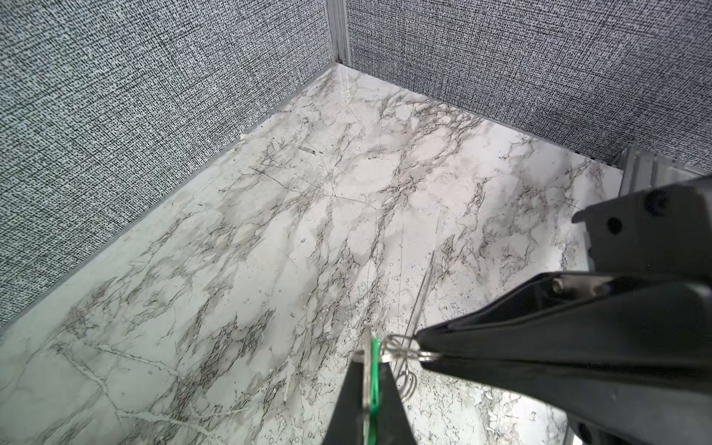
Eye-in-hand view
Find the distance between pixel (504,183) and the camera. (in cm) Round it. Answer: About 47 centimeters.
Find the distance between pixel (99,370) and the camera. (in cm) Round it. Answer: About 34 centimeters.
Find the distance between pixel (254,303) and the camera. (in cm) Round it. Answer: About 38 centimeters.
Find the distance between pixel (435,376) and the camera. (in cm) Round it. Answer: About 32 centimeters.
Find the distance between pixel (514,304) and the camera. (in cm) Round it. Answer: About 11 centimeters.
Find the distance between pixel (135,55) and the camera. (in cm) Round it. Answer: About 40 centimeters.
